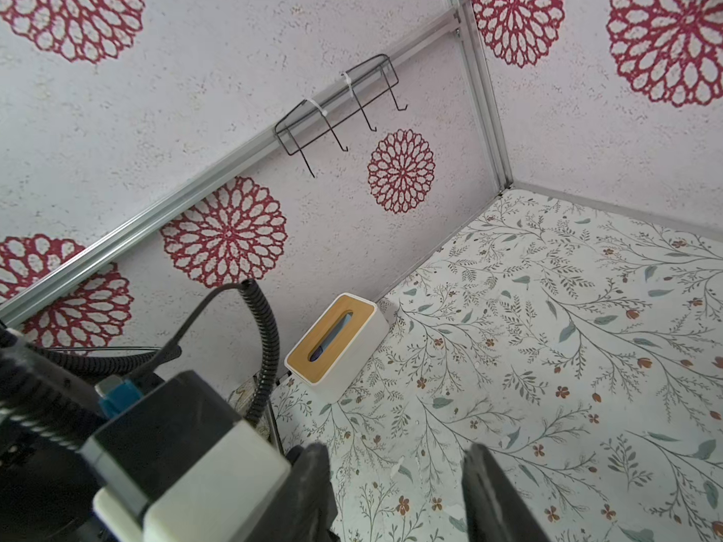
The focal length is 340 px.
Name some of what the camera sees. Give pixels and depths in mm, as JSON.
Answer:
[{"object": "wood-topped tissue box", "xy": [334, 336], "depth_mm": 648}]

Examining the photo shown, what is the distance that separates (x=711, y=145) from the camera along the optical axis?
427mm

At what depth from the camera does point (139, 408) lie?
0.102 metres

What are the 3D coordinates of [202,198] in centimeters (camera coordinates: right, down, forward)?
(-25.7, -11.3, 59.2)

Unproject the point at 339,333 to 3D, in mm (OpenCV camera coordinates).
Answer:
(-36, 108, 638)

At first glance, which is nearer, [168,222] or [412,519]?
[412,519]

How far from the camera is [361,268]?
0.792 metres

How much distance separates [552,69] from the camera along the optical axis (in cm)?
57.2

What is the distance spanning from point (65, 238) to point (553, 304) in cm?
76.2

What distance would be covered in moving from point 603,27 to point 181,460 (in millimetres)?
667

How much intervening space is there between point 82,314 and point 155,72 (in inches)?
15.05

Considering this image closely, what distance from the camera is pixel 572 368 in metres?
0.436

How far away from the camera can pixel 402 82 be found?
67.4 centimetres

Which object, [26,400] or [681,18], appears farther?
[681,18]

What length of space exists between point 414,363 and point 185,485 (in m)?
0.516

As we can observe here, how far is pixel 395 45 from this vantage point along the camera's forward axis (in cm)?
62.5

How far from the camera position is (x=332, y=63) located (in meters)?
0.618

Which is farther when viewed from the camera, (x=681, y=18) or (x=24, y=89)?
(x=24, y=89)
